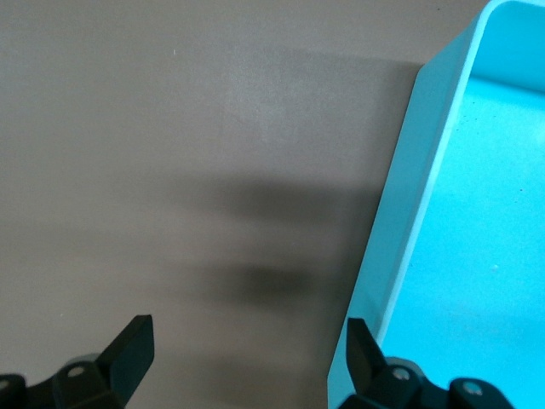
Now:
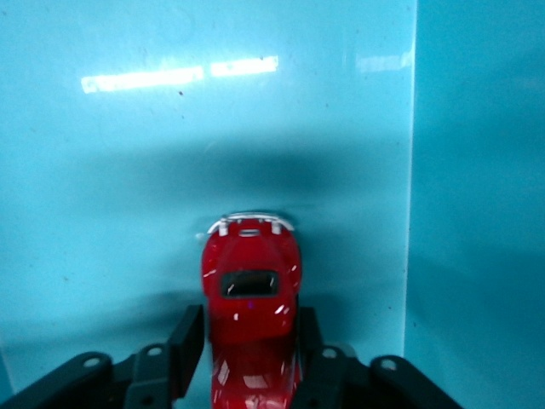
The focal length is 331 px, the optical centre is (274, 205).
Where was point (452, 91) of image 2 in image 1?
out of view
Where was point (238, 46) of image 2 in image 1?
out of view
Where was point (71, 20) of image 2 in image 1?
[487, 136]
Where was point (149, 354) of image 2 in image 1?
on the gripper
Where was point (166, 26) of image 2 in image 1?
[531, 152]
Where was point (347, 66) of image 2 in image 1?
out of view
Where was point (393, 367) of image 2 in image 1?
on the gripper
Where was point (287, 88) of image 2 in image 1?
out of view
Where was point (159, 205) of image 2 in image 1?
[482, 238]
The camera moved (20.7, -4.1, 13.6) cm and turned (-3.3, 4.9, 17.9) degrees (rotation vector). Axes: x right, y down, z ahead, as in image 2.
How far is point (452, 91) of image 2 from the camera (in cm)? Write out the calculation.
Match in image 1: out of view, so can't triangulate
Depth by eye ~ 13.2 cm
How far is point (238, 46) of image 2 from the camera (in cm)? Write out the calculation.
Match in image 1: out of view, so can't triangulate
Depth by eye ~ 14.6 cm
